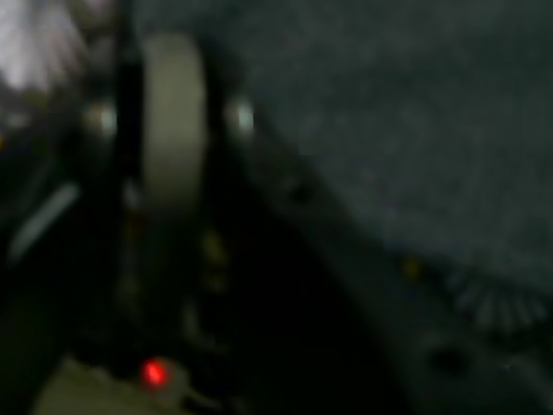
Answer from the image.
the spot at <420, 377> depth - 66 mm
the spot at <365, 204> distance to camera - 159 mm
estimated 3D distance, the spot at <420, 377> to the spot at <530, 26> - 126 mm
farther item, the spot at <21, 105> vs the spot at <530, 26> - the spot at <530, 26>
the spot at <470, 213> depth from viewpoint - 168 mm
lens-to-spot at <338, 243> distance - 80 mm
